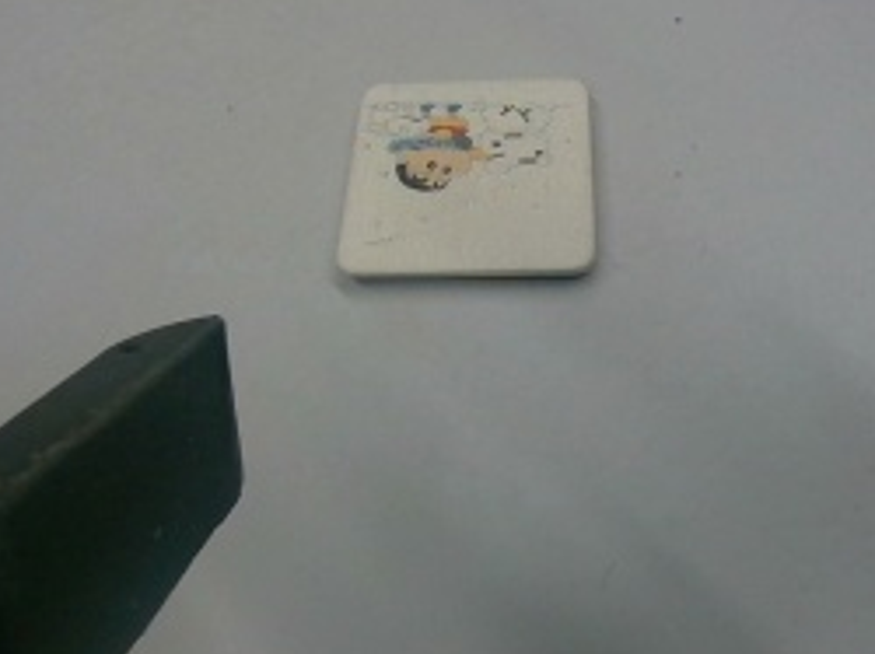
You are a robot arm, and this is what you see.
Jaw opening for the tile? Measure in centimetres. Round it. roughly 6 cm
